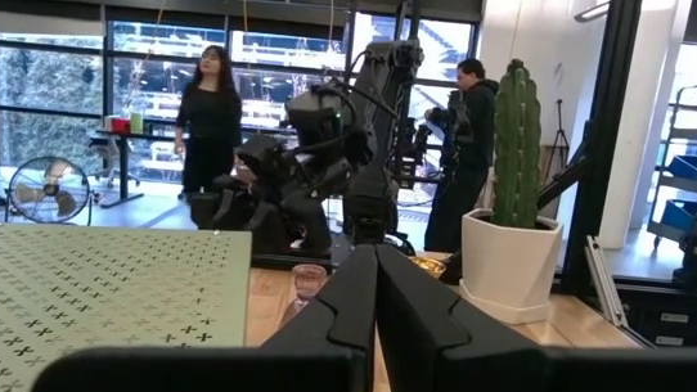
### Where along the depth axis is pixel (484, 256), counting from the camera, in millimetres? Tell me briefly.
The estimated depth of pixel (484, 256) from the camera is 624 millimetres.

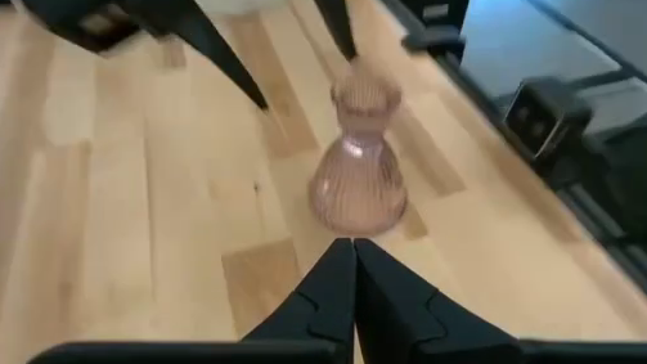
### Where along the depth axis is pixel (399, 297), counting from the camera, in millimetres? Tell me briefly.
The estimated depth of pixel (399, 297) from the camera is 71 millimetres.

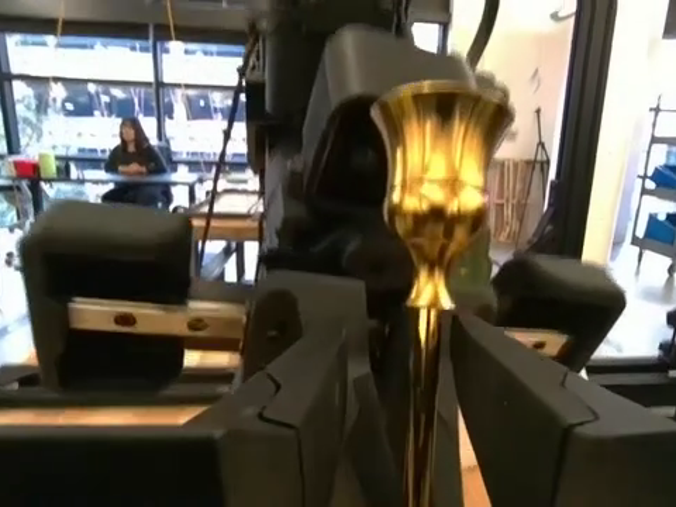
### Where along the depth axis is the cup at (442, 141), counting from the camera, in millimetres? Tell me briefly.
The estimated depth of the cup at (442, 141) from the camera is 90 millimetres.

